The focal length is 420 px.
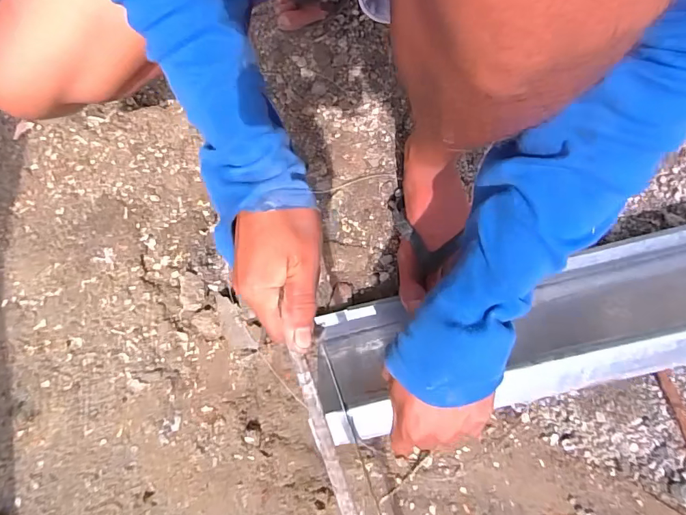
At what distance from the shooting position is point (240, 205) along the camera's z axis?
307 mm

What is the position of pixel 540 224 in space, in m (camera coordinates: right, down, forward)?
(0.133, -0.023, 0.276)

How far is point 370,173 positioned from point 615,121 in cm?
36.6

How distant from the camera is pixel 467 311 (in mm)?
320

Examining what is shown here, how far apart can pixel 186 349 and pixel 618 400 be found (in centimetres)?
51.6

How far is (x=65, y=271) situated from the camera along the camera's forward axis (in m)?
0.571

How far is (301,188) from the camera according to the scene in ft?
1.035

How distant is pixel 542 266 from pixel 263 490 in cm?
41.1

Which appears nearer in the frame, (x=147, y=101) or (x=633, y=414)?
(x=633, y=414)

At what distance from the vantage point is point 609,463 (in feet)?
1.597

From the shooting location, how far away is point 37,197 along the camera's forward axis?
603 mm

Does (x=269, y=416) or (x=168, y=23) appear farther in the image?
(x=269, y=416)

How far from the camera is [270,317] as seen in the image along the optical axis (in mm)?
314

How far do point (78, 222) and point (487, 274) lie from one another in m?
0.557

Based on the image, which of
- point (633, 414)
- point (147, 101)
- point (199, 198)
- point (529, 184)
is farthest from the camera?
point (147, 101)

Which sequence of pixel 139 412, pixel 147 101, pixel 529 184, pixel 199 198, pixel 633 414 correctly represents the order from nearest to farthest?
pixel 529 184, pixel 633 414, pixel 139 412, pixel 199 198, pixel 147 101

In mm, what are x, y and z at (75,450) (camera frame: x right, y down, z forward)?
(-310, 220, 527)

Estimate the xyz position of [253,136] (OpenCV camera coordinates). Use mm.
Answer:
(-66, -90, 304)

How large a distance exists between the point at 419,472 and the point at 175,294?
0.377 m

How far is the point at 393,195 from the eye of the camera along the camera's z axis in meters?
0.563

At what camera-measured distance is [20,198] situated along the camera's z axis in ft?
1.977

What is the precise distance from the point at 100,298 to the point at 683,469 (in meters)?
0.717

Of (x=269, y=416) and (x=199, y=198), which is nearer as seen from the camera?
(x=269, y=416)
